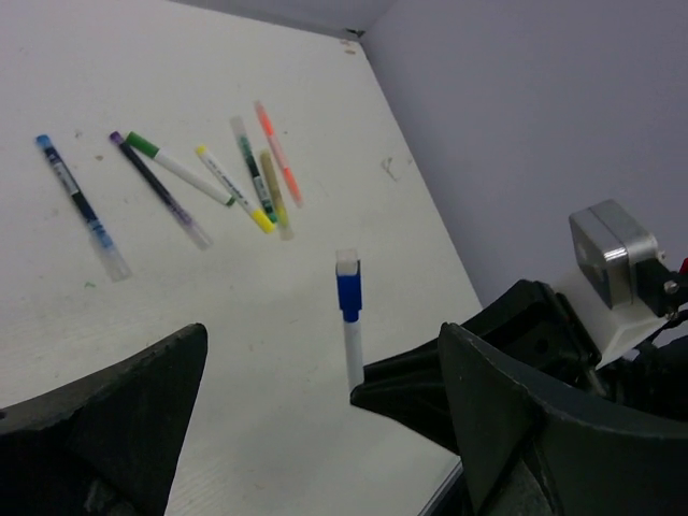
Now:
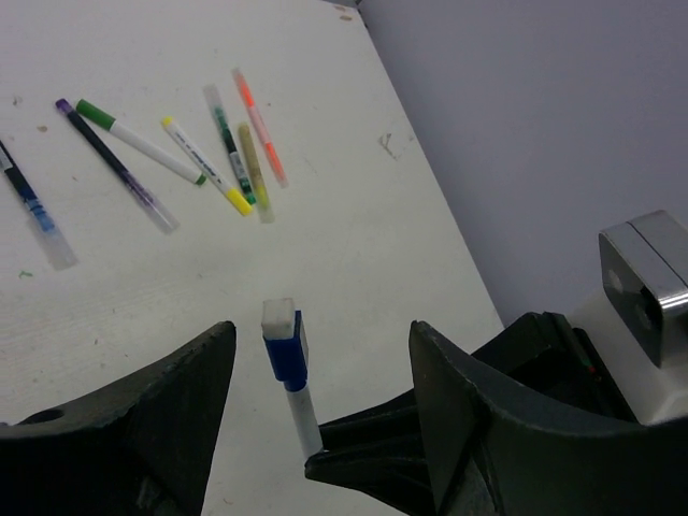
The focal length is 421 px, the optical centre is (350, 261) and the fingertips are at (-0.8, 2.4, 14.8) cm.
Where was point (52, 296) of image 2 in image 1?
[111, 304]
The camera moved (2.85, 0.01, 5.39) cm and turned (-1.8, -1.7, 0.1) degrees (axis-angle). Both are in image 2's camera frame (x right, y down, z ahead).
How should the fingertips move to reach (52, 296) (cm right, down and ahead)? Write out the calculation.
In image 1: (111, 304)
Lens distortion: small
With the camera's turn undone = (111, 304) rotated by (1.8, 1.7, -0.1) degrees = (128, 290)
Shift in x = 128 - 52 = 76 px
Pixels from centre = 128 - 350 = -222 px
Depth = (focal length * move right - pixels from centre * move ahead) / shift = (421 * 2.85 - (-222) * 5.39) / 76 = (1199.85 - (-1196.58)) / 76 = 2396.43 / 76 = 31.5 cm
Right of the camera ~ -22.7 cm
Down from the camera ~ 2.7 cm
From the fingertips = (right, down, depth) - fingertips = (-22.7, 2.7, 31.5) - (-0.8, 2.4, 14.8) = (-21.9, 0.3, 16.7) cm
Between the fingers? no
